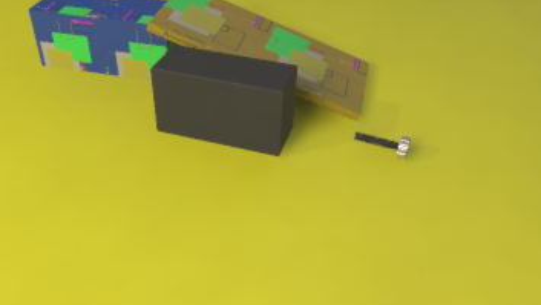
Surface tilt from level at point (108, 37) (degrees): 90°
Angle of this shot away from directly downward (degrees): 53°
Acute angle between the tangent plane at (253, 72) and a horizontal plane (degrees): 0°
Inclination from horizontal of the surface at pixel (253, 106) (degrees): 90°
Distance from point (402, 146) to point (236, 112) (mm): 104mm
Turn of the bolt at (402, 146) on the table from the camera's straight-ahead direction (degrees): 70°
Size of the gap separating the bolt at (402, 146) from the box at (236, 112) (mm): 42mm
